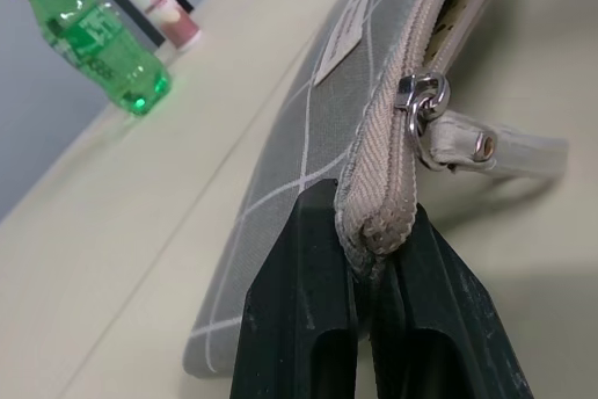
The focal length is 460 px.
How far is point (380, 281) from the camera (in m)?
0.07
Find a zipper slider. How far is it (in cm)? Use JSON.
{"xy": [424, 94], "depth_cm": 8.4}
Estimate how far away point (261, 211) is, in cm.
14.6
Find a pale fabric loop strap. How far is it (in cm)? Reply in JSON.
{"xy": [517, 153], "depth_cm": 10.1}
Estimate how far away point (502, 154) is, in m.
0.10
